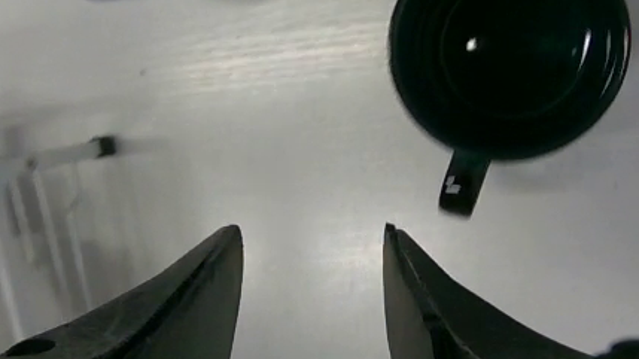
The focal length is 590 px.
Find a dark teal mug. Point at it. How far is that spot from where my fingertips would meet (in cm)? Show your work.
Where the fingertips would meet: at (309, 241), depth ~ 14.9 cm
Dark teal mug: at (510, 39), depth ~ 29.2 cm
Ahead = object depth - fingertip depth = 29.2 - 14.9 = 14.3 cm
Right of the fingertips ~ 9.5 cm
Down from the fingertips ~ -8.3 cm
Distance = sqrt(ahead**2 + right**2 + down**2) = sqrt(14.3**2 + 9.5**2 + (-8.3)**2) = 19.1 cm
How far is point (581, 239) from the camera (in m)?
0.303
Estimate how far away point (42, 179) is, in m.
0.425
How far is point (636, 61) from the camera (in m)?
0.278
